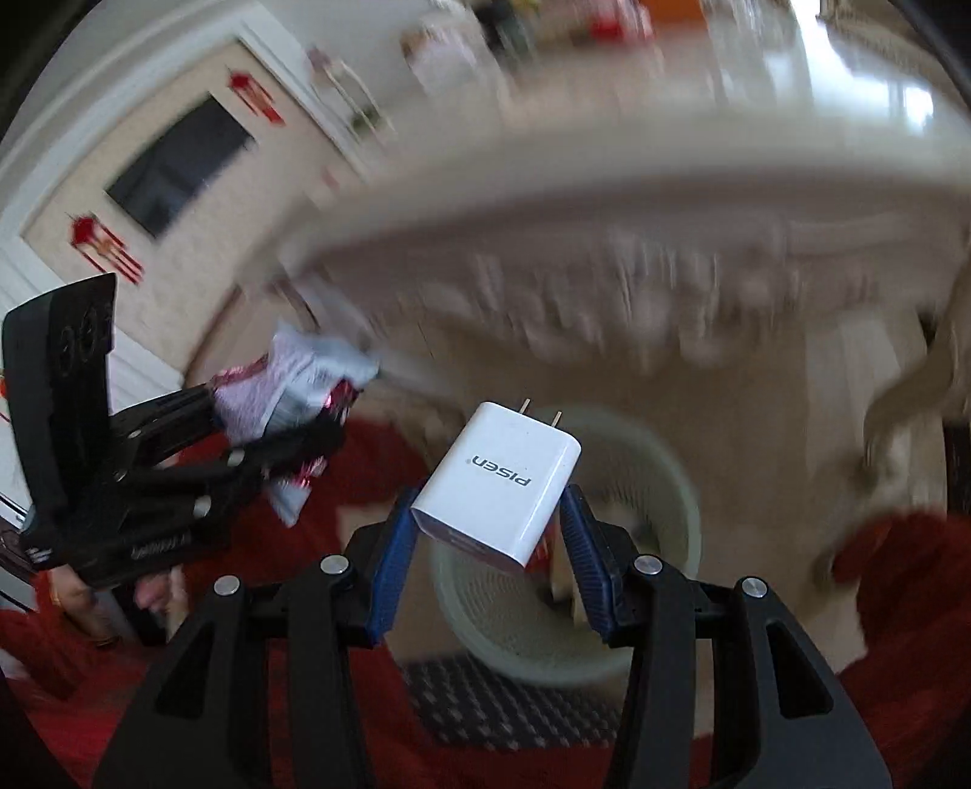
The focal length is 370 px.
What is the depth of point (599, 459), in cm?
34.3
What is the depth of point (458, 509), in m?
0.104
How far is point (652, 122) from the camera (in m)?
0.104
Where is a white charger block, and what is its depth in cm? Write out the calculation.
Position in the image: (490, 497)
Edge pixels: (443, 458), (553, 511)
Apparent size = √((553 − 443)² + (511 − 458)²) = 122 px
Actual size ≈ 3.8 cm
Distance = focal length × actual size / apparent size = 370 × 3.8 / 122 = 11.5 cm
